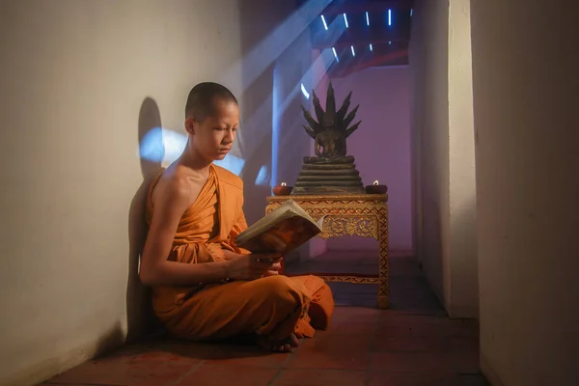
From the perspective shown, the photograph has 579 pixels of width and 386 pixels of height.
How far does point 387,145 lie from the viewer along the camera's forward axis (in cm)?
826

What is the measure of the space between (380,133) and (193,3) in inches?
219

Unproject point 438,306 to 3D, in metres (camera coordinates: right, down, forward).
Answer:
(1.04, 0.79, 3.39)

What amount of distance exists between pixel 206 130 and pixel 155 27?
70 centimetres

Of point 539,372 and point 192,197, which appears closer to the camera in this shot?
point 539,372

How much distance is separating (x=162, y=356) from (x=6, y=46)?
4.73 feet

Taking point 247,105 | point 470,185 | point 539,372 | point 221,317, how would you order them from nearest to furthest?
point 539,372 < point 221,317 < point 470,185 < point 247,105

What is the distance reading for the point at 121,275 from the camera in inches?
95.0

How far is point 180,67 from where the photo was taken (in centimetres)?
299

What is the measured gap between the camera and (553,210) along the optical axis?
118 cm

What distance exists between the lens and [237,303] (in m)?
2.35

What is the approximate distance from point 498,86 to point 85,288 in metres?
1.85

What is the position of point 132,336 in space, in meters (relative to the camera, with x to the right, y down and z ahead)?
(-0.82, 0.75, 2.54)

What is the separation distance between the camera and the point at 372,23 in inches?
266

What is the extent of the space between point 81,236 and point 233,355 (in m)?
0.88

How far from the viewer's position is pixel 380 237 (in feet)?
11.4

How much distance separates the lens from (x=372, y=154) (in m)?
8.30

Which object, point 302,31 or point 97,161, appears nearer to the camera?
point 97,161

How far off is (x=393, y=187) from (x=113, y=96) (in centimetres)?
642

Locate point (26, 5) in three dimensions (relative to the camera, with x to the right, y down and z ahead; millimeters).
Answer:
(-990, -707, 1828)

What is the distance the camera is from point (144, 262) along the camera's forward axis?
2.41 m

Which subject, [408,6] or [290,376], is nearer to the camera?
[290,376]

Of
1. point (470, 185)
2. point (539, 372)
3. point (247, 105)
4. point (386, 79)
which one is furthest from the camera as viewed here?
point (386, 79)
